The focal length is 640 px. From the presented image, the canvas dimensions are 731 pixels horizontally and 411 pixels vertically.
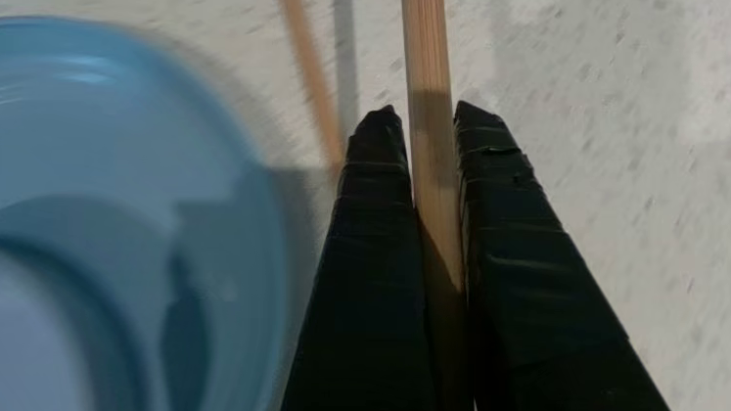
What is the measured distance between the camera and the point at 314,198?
0.224 metres

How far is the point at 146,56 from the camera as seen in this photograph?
22.8 centimetres

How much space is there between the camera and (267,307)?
211 millimetres

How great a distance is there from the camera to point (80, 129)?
239mm

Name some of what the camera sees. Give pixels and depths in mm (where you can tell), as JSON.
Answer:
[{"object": "light-blue plate", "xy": [33, 114], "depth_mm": 242}, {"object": "speckled white countertop", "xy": [719, 94]}]

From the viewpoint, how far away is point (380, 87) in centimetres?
22.6

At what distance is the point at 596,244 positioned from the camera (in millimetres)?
206

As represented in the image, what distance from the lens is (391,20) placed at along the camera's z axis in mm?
230
